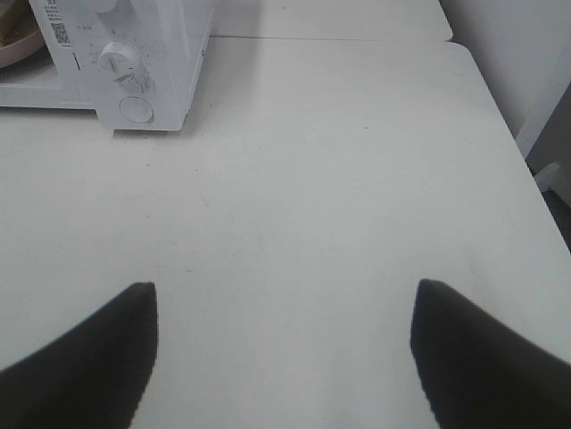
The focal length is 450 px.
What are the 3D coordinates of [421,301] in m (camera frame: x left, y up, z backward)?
(-0.035, -0.027, -0.116)

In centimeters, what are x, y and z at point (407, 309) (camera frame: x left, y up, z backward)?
(-10.6, -9.8, -39.0)

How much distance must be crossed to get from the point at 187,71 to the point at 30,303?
0.301m

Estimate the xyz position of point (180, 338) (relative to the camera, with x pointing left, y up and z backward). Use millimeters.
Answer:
(86, -116, -369)

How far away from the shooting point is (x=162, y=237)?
1.437 feet

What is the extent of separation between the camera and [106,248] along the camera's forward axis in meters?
0.429

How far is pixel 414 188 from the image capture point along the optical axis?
489mm

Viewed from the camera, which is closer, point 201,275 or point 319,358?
point 319,358

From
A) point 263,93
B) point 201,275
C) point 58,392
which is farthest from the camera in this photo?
point 263,93

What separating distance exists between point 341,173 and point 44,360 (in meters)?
0.439

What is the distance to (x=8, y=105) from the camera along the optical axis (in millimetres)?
532

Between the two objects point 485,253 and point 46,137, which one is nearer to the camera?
point 485,253

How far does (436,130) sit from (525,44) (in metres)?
0.166

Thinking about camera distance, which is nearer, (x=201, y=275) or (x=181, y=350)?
(x=181, y=350)

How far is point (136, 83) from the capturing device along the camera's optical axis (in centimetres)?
47.3

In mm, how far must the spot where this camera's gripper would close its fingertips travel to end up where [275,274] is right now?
293

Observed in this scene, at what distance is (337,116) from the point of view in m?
0.571

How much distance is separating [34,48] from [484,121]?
56.0 centimetres

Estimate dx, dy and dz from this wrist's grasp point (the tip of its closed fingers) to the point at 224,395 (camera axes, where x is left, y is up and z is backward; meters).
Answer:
(0.046, -0.118, -0.219)

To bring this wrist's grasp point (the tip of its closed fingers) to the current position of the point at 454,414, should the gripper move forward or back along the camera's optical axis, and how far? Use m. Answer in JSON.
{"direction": "back", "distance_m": 0.022}

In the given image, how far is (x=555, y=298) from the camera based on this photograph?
0.402m

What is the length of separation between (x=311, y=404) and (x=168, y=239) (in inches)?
7.99

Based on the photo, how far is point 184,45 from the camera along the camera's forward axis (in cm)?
51.4

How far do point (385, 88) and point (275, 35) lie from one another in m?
0.207

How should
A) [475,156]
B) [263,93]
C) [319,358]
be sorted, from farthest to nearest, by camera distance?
[263,93] → [475,156] → [319,358]

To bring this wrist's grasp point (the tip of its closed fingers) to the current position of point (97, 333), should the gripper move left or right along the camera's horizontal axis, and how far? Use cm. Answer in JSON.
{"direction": "left", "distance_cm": 3.7}

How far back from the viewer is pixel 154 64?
1.498 ft
